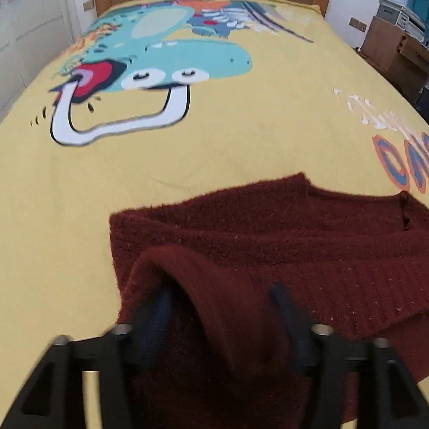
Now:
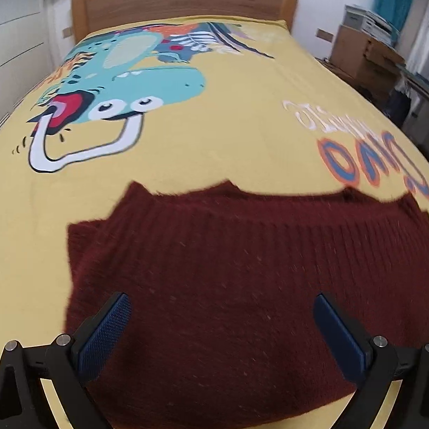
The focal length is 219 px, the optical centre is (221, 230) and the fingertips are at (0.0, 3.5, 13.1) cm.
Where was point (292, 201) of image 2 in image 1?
[358, 202]
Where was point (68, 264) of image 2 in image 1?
[112, 266]
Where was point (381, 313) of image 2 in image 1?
[427, 330]
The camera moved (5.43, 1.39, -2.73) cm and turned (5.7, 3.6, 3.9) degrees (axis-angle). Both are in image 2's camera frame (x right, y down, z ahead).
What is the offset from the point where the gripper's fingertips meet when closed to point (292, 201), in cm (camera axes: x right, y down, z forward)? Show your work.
Same point in image 1: (358, 202)
Lens distortion: too large to triangulate
Depth ≈ 24.5 cm
Right of the camera ≈ 8.2 cm
Down from the camera ≈ -3.4 cm
Offset = (right, down, depth) - fingertips = (8.2, -3.4, 24.5) - (0.0, 3.5, 13.1) = (8.2, -6.9, 11.4) cm
If I closed now, would that point be between the fingertips? no
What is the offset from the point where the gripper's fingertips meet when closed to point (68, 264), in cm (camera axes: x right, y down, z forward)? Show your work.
Same point in image 1: (112, 266)
Lens distortion: too large to triangulate
Depth ≈ 19.5 cm
Right of the camera ≈ -16.9 cm
Down from the camera ≈ 3.8 cm
Offset = (right, down, depth) - fingertips = (-16.9, 3.8, 19.5) - (0.0, 3.5, 13.1) = (-16.9, 0.3, 6.4) cm
If I closed now, would that point be between the fingertips? no
